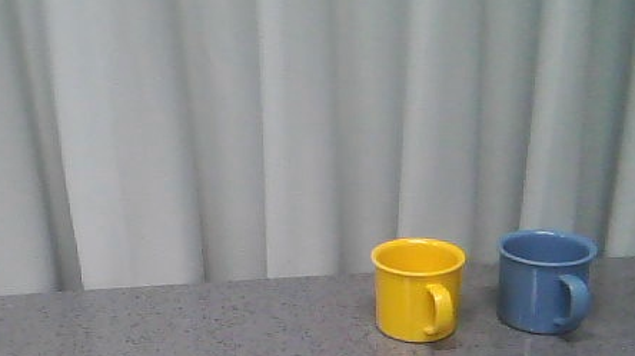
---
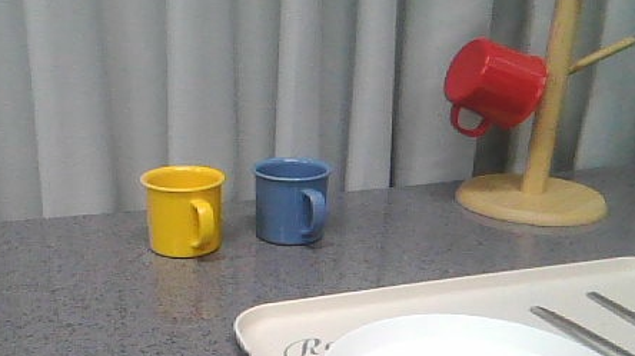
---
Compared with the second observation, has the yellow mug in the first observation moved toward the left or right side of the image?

right

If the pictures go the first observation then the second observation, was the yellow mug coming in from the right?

yes

